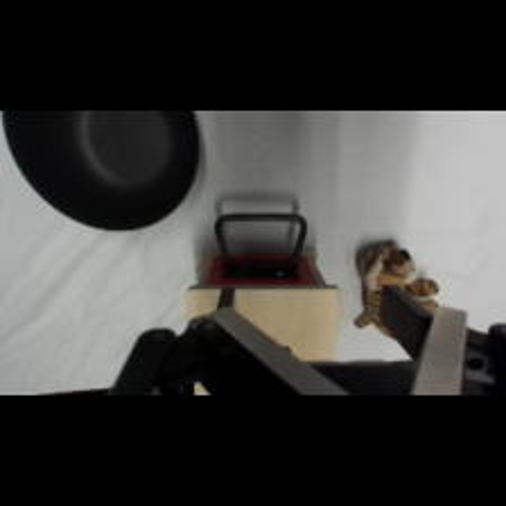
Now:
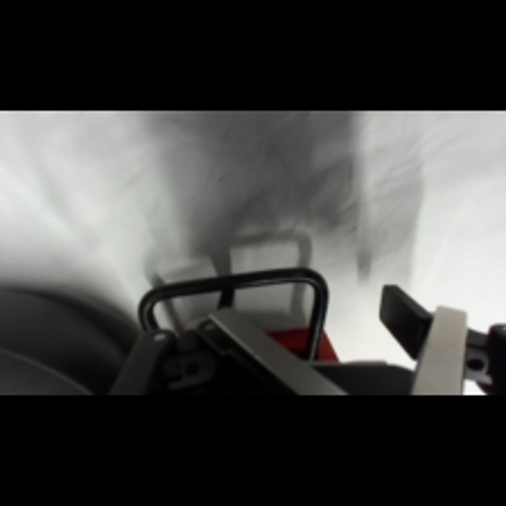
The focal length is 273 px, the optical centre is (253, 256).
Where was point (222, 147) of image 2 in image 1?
out of view
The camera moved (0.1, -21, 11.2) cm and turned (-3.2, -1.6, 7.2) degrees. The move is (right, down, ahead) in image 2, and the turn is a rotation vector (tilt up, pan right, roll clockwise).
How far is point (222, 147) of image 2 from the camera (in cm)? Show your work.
Same point in image 1: out of view, so can't triangulate
Depth ≈ 14.0 cm
